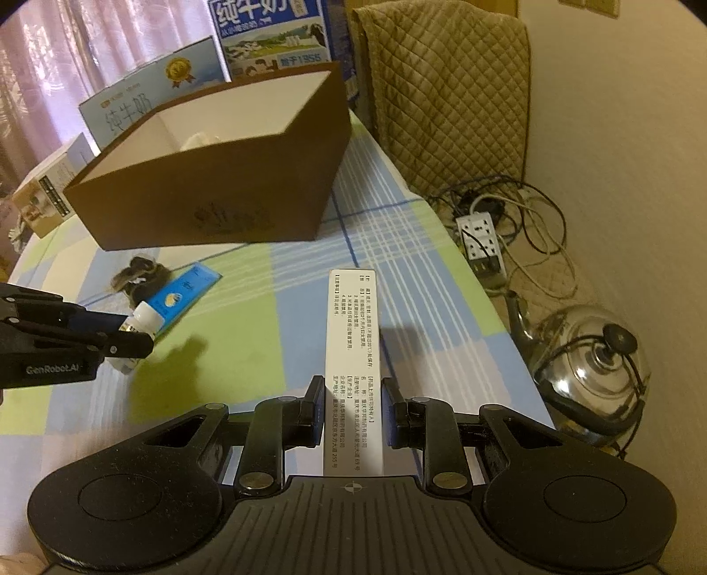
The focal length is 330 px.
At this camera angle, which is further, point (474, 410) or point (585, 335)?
point (585, 335)

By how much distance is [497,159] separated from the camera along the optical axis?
745mm

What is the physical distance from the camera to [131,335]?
0.599 feet

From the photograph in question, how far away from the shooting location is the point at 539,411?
192 mm

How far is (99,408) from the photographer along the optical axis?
9.28 inches

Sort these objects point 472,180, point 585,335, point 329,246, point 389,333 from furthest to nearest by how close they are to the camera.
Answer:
1. point 472,180
2. point 585,335
3. point 329,246
4. point 389,333

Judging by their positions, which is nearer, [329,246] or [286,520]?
[286,520]

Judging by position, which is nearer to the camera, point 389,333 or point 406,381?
point 406,381

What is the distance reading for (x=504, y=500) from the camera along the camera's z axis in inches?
1.89

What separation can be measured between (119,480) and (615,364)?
491mm

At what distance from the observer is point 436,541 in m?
0.041

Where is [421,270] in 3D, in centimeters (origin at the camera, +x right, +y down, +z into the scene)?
(5.9, -3.0, 28.1)

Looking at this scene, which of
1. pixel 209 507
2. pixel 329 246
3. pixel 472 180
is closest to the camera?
pixel 209 507

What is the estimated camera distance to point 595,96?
429 mm

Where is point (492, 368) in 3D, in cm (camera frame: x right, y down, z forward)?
(9.8, 4.5, 21.7)

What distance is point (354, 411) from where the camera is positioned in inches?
5.09

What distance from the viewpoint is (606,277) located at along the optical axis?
597mm

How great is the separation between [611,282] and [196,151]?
80.4 centimetres

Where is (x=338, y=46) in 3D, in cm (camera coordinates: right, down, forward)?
(-2.5, -44.0, 43.5)

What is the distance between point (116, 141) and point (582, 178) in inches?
36.06

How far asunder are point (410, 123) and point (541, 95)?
1.177 ft

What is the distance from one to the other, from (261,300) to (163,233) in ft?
0.569

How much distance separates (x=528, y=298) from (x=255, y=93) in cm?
63.9
